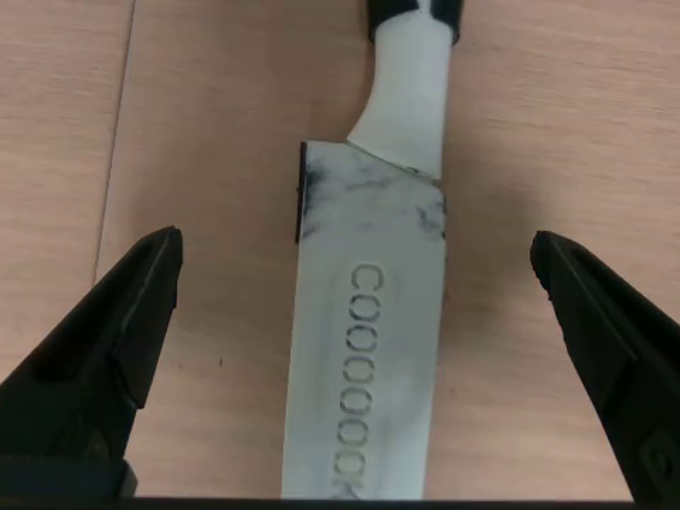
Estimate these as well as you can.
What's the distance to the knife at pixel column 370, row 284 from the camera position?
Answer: 5.6 in
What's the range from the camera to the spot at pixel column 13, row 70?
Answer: 6.3 in
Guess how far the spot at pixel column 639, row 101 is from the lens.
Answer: 6.8 in
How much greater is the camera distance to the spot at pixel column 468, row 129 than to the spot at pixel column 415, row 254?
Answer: 1.0 in
